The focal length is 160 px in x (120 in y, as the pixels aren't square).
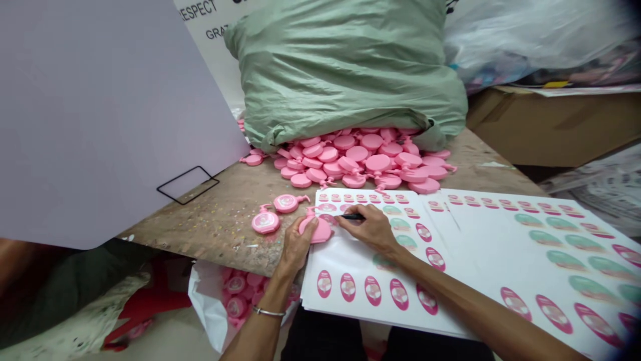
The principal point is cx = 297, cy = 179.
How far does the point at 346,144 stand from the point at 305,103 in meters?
0.21

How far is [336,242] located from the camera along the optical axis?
333 mm

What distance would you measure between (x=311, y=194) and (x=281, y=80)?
49.2 centimetres

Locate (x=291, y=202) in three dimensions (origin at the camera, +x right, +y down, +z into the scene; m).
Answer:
(-0.016, 0.082, 0.419)

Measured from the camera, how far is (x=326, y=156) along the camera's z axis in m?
0.49

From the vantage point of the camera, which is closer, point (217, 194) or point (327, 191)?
point (327, 191)

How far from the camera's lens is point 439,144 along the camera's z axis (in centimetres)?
47.6

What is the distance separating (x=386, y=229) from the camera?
0.28 m

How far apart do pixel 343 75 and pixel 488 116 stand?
605 mm

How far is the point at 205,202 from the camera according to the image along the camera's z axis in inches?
19.54

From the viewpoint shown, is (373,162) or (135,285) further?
(135,285)

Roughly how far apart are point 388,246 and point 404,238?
80 mm

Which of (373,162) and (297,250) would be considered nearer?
(297,250)

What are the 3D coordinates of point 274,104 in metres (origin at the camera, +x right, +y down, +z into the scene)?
(-0.079, -0.332, 0.517)

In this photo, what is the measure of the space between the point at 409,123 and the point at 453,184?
0.26 metres

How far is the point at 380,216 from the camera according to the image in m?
0.29

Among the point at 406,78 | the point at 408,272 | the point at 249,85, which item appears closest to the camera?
the point at 408,272

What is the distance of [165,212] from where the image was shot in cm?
48.0

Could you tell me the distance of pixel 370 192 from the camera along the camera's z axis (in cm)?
43.5

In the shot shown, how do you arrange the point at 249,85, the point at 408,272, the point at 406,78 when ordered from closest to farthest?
the point at 408,272, the point at 406,78, the point at 249,85

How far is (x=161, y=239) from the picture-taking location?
1.343ft

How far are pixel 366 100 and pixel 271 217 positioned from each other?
20.53 inches

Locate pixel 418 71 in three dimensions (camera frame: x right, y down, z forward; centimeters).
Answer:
(33.3, -39.4, 42.9)
